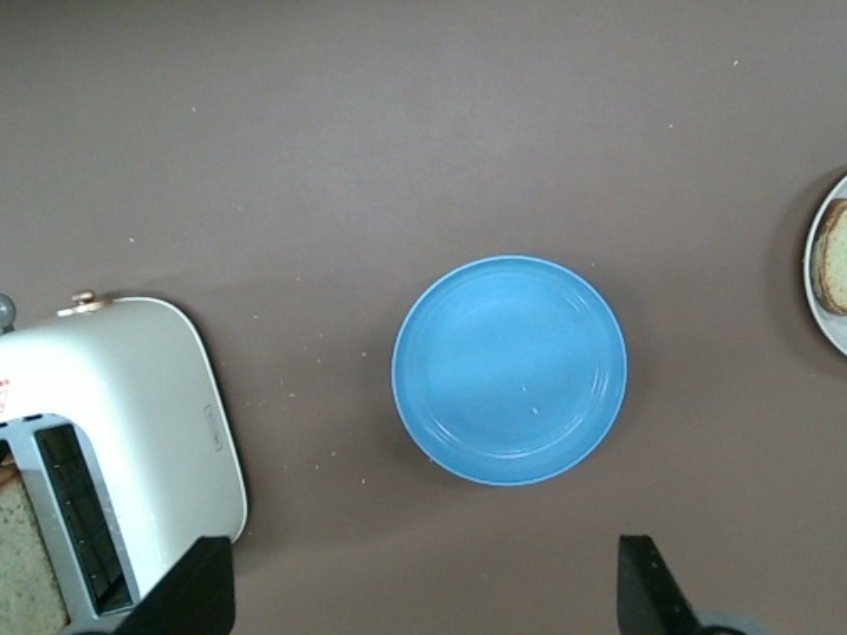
<question>How much is the width of the blue plate? A rough figure will do. Reply in plain English.</question>
<answer>Close to 0.20 m.</answer>
<question>If I'm looking through this camera, how far away is the toaster? A rough figure will do. Reply in plain English.</question>
<answer>Depth: 0.40 m.</answer>
<question>Checking: how far is the blue plate from my camera right now? A rough figure will do. Reply in plain English.</question>
<answer>Close to 0.56 m.</answer>
